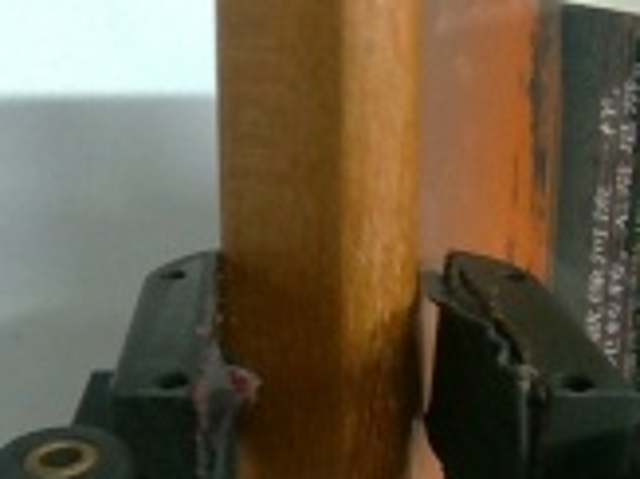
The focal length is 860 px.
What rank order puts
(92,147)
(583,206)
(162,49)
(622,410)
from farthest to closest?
(162,49)
(92,147)
(583,206)
(622,410)

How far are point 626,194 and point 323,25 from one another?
0.107 metres

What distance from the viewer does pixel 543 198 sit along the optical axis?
0.491 feet

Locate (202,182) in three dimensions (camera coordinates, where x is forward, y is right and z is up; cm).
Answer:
(22.1, -3.1, 1.5)

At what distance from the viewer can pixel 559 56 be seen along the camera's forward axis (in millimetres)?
146

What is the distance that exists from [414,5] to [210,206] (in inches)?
5.24

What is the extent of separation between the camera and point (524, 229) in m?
0.144

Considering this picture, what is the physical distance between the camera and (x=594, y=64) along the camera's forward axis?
0.159m

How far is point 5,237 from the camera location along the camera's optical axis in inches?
6.82

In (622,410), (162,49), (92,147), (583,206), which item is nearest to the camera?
(622,410)

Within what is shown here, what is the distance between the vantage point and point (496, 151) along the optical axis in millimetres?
132

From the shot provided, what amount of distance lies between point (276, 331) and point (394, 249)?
1.5cm

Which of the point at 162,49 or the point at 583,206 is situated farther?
the point at 162,49

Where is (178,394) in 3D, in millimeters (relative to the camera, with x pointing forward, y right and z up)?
(73, -12, -13)

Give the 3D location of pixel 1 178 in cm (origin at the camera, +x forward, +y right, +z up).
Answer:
(18.1, -6.9, 1.3)

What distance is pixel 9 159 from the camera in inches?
7.27

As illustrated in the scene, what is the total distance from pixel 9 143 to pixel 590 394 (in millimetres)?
150

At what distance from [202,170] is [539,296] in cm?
14.3

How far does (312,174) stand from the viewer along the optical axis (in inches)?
3.52

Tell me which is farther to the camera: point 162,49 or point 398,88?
point 162,49

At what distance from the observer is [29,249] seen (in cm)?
17.5

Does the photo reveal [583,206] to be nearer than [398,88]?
No
